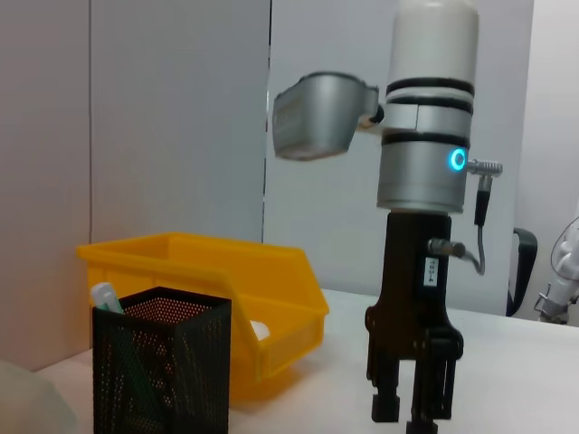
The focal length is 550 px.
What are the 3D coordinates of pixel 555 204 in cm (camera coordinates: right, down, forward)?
(110.8, -6.0, 226.9)

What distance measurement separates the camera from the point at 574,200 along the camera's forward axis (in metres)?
2.245

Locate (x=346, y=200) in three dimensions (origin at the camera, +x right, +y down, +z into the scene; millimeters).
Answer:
(103, -31, 899)

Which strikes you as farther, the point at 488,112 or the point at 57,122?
the point at 488,112

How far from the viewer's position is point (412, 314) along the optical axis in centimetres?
32.6

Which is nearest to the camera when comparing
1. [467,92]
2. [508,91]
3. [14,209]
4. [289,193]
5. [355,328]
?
[467,92]

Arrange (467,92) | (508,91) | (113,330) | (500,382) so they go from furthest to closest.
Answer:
1. (508,91)
2. (500,382)
3. (113,330)
4. (467,92)

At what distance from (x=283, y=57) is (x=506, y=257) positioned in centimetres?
47.2

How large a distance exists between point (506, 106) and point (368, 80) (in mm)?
206

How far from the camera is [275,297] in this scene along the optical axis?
593 mm

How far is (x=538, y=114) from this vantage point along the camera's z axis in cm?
226.7

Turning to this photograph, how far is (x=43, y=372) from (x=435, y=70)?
456mm

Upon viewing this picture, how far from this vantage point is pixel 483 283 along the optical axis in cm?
84.2

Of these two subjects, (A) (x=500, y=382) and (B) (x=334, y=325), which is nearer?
(A) (x=500, y=382)

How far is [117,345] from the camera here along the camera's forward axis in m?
0.378

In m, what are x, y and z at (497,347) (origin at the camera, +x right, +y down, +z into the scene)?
(0.254, 0.153, 0.661)

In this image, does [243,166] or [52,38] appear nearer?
[52,38]

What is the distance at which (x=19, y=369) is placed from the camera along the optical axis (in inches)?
15.91

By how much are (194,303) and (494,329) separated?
461mm

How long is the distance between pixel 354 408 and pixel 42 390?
0.845 ft

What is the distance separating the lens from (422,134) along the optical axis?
1.037 feet

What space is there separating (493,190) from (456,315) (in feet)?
0.641

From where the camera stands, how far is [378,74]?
860mm
